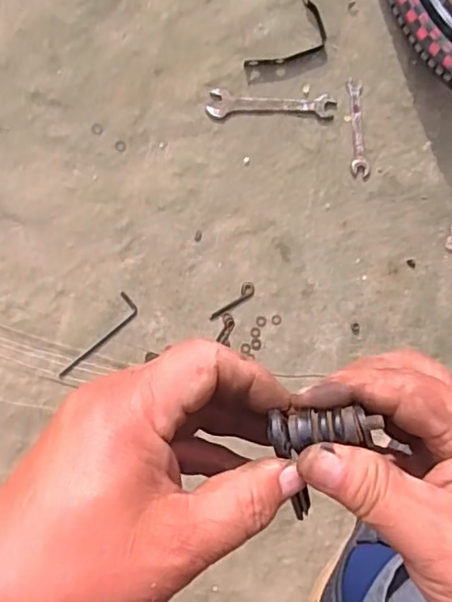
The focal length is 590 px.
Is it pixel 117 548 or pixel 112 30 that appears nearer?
pixel 117 548

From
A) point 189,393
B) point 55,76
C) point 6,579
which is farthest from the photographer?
point 55,76

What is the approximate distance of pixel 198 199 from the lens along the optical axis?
26.74 inches

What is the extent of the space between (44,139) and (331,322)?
0.386 m

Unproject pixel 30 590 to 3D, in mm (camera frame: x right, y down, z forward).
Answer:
(-61, 90, 188)

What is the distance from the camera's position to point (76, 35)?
661mm

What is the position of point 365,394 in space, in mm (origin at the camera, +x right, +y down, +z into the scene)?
(55, 37, 231)

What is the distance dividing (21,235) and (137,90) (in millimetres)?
210

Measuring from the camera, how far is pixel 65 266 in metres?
0.665

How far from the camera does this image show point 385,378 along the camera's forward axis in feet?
0.757

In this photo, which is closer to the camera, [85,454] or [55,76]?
[85,454]

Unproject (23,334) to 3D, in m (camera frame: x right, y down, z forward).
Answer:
(-0.222, 0.036, 0.657)

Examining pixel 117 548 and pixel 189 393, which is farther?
pixel 189 393

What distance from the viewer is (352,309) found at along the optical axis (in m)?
0.693

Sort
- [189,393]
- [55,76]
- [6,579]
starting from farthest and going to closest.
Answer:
[55,76] → [189,393] → [6,579]

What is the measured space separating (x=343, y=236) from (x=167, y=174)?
0.716 feet

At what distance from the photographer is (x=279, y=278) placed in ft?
2.254

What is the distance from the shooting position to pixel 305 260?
689 millimetres

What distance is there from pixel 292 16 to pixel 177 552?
650 mm

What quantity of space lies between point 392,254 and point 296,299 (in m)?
0.129

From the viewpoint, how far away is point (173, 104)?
678 millimetres

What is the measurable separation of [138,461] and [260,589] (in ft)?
1.822

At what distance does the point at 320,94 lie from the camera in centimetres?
68.9
